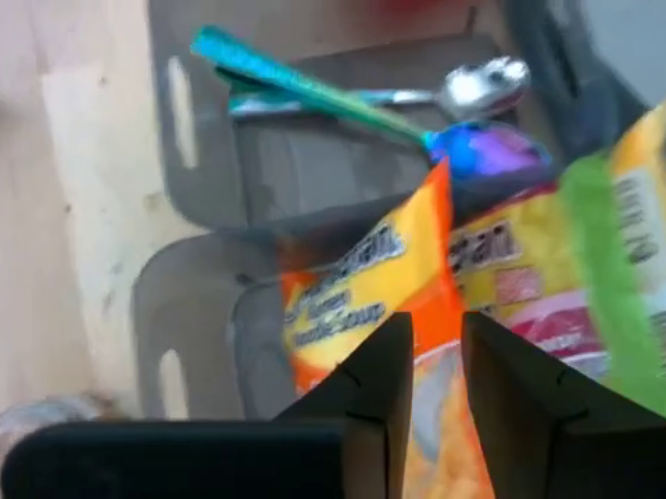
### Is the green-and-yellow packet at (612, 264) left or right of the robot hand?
Right

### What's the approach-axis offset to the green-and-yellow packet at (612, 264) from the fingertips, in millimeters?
27 millimeters

